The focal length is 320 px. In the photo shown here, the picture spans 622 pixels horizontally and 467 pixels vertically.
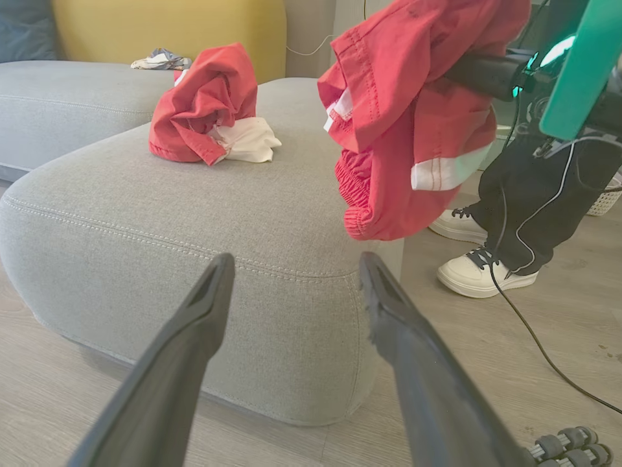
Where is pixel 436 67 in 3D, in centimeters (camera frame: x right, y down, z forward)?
(7.7, -10.3, 19.2)

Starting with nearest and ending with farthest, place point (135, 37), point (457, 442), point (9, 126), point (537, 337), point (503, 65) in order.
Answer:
point (457, 442), point (503, 65), point (537, 337), point (9, 126), point (135, 37)

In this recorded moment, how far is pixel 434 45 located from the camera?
182mm

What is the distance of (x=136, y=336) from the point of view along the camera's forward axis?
404mm

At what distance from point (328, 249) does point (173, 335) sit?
0.27 metres

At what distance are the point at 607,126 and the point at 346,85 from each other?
0.15 m

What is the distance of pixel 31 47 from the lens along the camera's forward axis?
1187 mm

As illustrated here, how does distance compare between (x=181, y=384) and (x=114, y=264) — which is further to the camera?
(x=114, y=264)

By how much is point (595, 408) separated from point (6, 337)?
3.732 feet

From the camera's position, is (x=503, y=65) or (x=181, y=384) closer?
(x=181, y=384)

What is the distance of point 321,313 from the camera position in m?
0.32

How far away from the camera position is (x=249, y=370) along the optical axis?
366 mm

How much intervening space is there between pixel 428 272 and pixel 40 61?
1.57 meters

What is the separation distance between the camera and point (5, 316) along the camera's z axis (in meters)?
0.64

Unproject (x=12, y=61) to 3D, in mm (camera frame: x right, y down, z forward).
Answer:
(-1222, -704, 1198)

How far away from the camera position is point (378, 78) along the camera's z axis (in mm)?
185

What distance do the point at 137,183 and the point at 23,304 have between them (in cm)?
54.9

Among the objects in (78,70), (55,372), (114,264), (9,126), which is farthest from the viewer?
(78,70)

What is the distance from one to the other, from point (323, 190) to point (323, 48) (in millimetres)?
1221

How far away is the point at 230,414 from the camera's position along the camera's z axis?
1.707ft

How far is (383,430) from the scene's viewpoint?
1.705ft

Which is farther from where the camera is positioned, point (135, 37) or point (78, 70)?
point (135, 37)

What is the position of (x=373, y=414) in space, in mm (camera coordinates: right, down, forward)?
(104, 305, 540)
